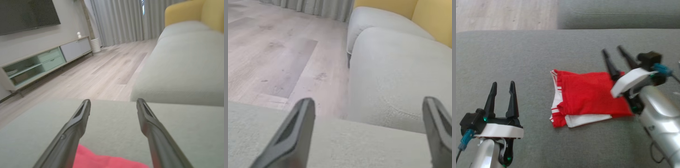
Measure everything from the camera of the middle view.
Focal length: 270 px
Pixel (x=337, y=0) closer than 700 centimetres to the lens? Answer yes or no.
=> yes
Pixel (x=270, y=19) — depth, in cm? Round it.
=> I'd say 275 centimetres.
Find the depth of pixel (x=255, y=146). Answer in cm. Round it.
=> About 32 centimetres.
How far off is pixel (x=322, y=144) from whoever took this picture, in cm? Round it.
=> 34 centimetres, roughly.
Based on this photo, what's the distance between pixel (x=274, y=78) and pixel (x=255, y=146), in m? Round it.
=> My estimate is 1.16 metres.
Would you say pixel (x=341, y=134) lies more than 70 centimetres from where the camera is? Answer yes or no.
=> no
